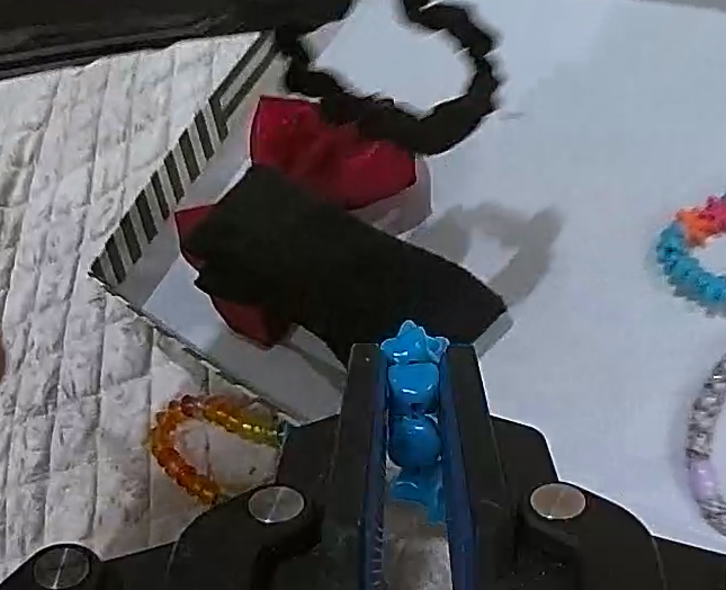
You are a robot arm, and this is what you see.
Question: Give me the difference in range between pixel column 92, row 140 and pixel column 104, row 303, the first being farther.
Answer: 9.2 cm

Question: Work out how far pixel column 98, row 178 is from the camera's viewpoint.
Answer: 40.3 cm

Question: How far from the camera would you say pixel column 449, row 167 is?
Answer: 27.1 cm

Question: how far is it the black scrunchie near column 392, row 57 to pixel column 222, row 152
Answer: 9.3 cm

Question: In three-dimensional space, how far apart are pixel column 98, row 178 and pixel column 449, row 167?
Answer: 23.9 cm

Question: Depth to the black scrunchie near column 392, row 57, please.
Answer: 31.9 cm

